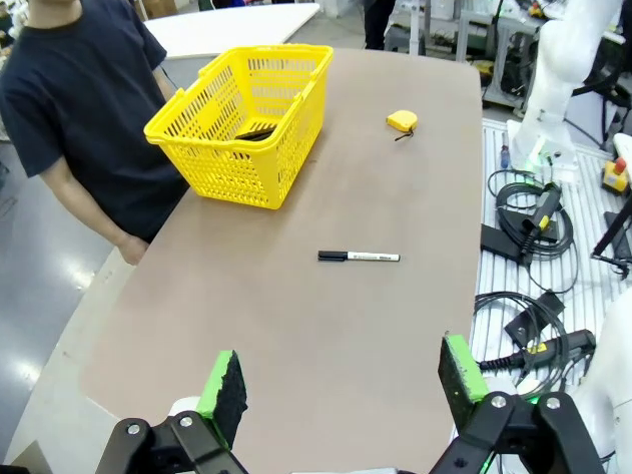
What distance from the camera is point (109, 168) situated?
75.2cm

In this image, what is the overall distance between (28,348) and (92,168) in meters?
1.53

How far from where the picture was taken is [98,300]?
1.62m

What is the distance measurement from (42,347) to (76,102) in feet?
5.15

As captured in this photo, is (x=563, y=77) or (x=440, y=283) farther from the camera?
(x=563, y=77)

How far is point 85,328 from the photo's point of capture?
1.52 meters

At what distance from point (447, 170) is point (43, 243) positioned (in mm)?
2487

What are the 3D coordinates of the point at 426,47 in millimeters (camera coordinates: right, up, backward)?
(957, 1646, -2759)

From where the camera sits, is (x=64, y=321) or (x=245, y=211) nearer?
(x=245, y=211)

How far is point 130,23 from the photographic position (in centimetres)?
67.5

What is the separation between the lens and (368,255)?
23.50 inches

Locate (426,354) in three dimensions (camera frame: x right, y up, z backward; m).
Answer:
(0.161, -0.170, -0.493)

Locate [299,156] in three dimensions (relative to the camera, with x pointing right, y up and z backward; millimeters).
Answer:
(-32, 158, -702)

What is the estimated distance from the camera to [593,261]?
0.70 m

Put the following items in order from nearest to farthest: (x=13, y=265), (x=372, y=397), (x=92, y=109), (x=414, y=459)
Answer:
(x=414, y=459), (x=372, y=397), (x=92, y=109), (x=13, y=265)

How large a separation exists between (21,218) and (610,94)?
13.900 ft

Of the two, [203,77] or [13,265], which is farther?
[13,265]

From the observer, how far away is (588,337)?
556 millimetres

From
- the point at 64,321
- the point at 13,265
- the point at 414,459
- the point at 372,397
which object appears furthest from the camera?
the point at 13,265

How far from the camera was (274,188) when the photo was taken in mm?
623

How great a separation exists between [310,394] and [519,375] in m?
0.40

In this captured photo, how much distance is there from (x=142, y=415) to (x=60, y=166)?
1.861ft

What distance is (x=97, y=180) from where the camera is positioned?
0.76 metres
